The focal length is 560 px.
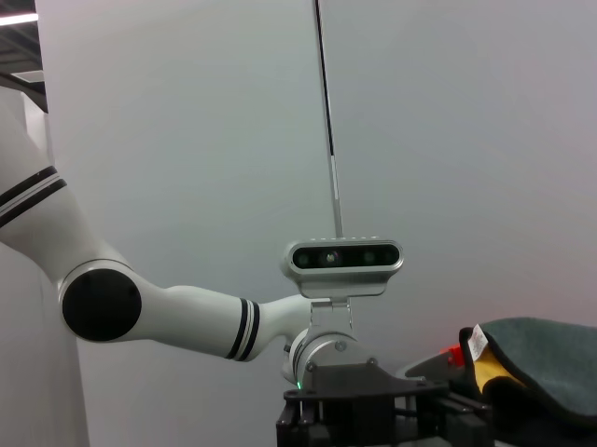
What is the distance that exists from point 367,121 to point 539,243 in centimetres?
27.2

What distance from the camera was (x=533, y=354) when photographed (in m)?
0.51

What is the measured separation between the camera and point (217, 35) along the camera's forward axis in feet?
2.44

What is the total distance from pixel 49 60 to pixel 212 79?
225 millimetres

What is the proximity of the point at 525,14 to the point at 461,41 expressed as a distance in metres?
0.09

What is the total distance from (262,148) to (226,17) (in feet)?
0.58

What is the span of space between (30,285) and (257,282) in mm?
1555

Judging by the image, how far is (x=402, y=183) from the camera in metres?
0.74

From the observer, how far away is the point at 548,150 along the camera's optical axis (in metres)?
0.73

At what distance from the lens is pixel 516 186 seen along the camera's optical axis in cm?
73.3

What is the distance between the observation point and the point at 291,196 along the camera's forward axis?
0.75 meters

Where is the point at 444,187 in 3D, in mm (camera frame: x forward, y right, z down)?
(737, 182, -50)

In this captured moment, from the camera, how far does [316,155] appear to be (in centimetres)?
74.4

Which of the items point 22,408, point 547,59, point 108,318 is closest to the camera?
point 108,318

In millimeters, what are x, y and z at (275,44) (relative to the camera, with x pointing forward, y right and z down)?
(738, -38, -237)

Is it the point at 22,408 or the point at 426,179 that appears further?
the point at 22,408

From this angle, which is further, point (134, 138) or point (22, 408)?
point (22, 408)

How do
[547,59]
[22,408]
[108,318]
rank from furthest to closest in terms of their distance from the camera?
[22,408] > [547,59] > [108,318]

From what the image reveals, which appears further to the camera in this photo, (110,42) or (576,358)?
(110,42)

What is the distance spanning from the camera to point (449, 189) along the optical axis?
737 millimetres

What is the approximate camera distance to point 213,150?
75.6 cm

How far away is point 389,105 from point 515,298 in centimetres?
30.0

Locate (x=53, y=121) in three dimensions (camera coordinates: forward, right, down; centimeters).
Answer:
(77.9, -34.3, -14.3)
